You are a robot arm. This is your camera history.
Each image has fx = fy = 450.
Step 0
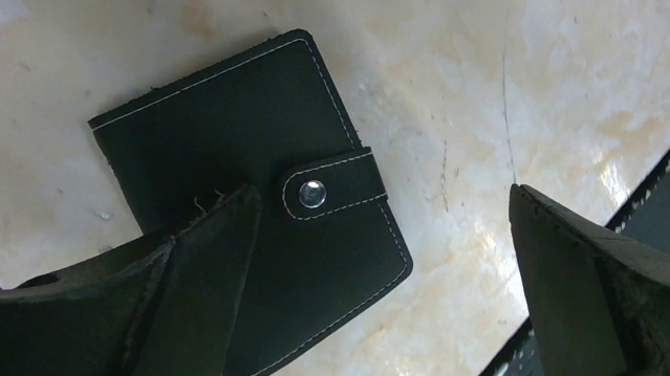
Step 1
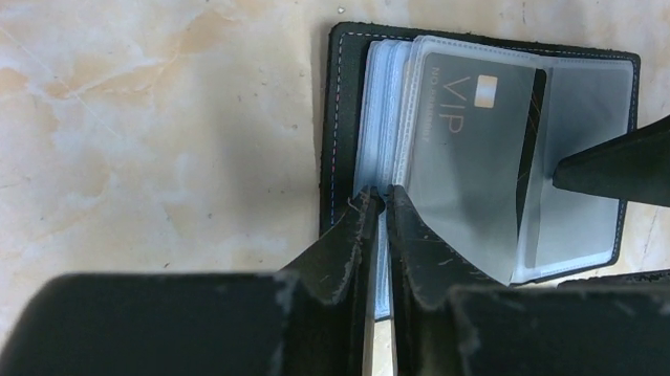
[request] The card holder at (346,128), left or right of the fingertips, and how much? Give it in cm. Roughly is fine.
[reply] left: 1 centimeter
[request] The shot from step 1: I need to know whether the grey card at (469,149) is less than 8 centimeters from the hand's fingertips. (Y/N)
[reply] Y
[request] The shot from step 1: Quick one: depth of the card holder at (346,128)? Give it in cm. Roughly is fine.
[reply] 15 centimeters
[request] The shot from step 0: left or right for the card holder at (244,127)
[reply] left
